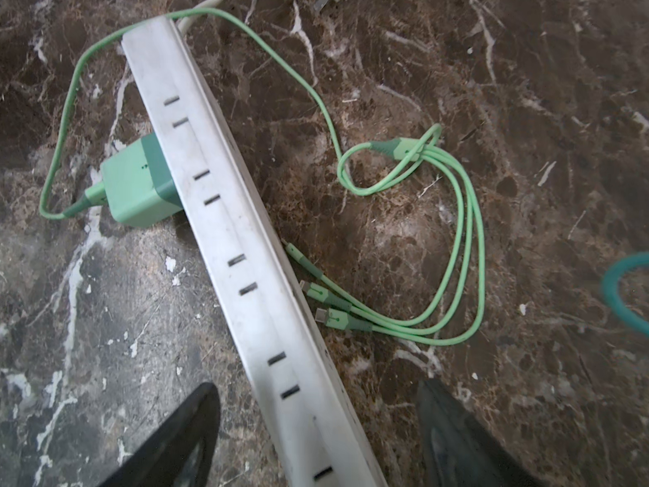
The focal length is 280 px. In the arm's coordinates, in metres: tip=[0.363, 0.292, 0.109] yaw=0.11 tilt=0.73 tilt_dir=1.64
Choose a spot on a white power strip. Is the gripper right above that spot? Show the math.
White power strip: at (238, 229)
Spot straight below the gripper: (317, 386)
Gap right in the image: about -0.035 m
Gap up in the image: about 0.058 m
Image right, in the arm's axes = (cos(yaw), sin(yaw)) = (cos(0.11), sin(0.11)) = (0.994, 0.110)
Image up, in the arm's axes = (-sin(yaw), cos(yaw)) = (-0.110, 0.994)
Move = gap right * image right + gap up * image up = -0.035 * (0.994, 0.110) + 0.058 * (-0.110, 0.994) = (-0.041, 0.054) m
Goal = tip + move = (0.363, 0.292) + (-0.041, 0.054) = (0.322, 0.346) m
Length of the move = sqrt((-0.041)^2 + 0.054^2) = 0.068 m
Lined up (within 0.02 m)? 0.068 >= 0.02, so no
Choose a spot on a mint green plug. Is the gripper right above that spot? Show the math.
Mint green plug: at (135, 182)
Spot straight below the gripper: (317, 386)
Gap right in the image: about -0.104 m
Gap up in the image: about 0.093 m
Image right, in the arm's axes = (cos(yaw), sin(yaw)) = (cos(0.11), sin(0.11)) = (0.994, 0.110)
Image up, in the arm's axes = (-sin(yaw), cos(yaw)) = (-0.110, 0.994)
Move = gap right * image right + gap up * image up = -0.104 * (0.994, 0.110) + 0.093 * (-0.110, 0.994) = (-0.114, 0.081) m
Goal = tip + move = (0.363, 0.292) + (-0.114, 0.081) = (0.249, 0.373) m
Length of the move = sqrt((-0.114)^2 + 0.081^2) = 0.140 m
Lined up (within 0.02 m)? 0.140 >= 0.02, so no
